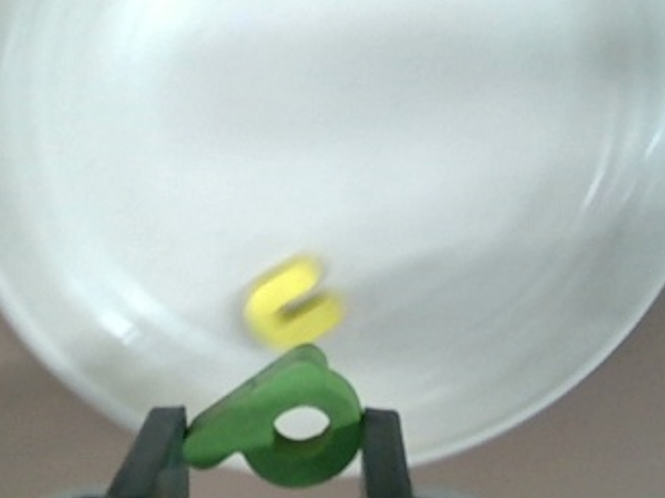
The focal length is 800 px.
1. At what distance from the camera does the point at (202, 152) appear?
Options: 43.8 centimeters | 21.7 centimeters | 10.7 centimeters
21.7 centimeters
2. At what distance from the camera does the point at (327, 382) appear?
Options: 15.0 centimeters | 30.2 centimeters | 21.3 centimeters
15.0 centimeters
3. At what distance from the camera does the point at (50, 54) appear?
Options: 32.3 centimeters | 12.1 centimeters | 19.8 centimeters | 52.7 centimeters
19.8 centimeters
4. At what distance from the camera does the point at (487, 224) appear?
Options: 49.7 centimeters | 23.4 centimeters
23.4 centimeters
